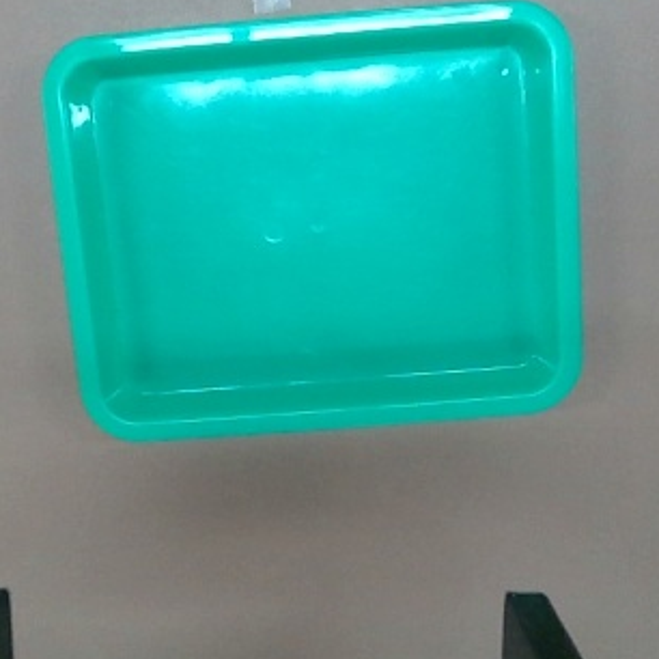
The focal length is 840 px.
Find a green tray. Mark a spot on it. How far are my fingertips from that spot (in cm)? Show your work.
Where the fingertips would meet: at (260, 611), depth ≈ 16.4 cm
Green tray: at (317, 233), depth ≈ 56.2 cm
Forward = object depth - fingertip depth = 56.2 - 16.4 = 39.8 cm
Right of the fingertips ≈ 1.4 cm
Down from the fingertips ≈ -10.4 cm
Straight-line distance = √(forward² + right² + down²) = √(39.8² + 1.4² + (-10.4)²) = 41.2 cm
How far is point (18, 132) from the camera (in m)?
0.55
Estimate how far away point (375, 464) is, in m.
0.59
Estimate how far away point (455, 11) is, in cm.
51.3
